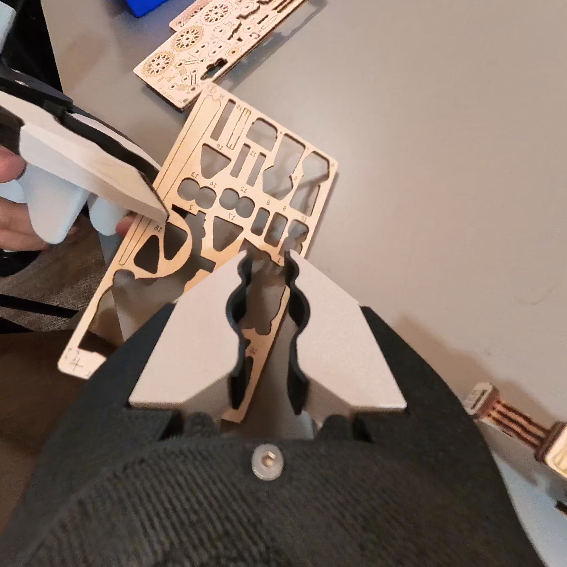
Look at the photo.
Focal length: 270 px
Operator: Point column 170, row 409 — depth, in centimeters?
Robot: 6.2 cm
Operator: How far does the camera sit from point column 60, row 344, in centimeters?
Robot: 20.9 cm
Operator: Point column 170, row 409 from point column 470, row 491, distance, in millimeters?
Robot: 62 mm
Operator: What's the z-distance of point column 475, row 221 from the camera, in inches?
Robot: 5.9 in
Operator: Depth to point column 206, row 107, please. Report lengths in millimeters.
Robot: 135 mm
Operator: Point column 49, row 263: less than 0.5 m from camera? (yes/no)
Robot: no
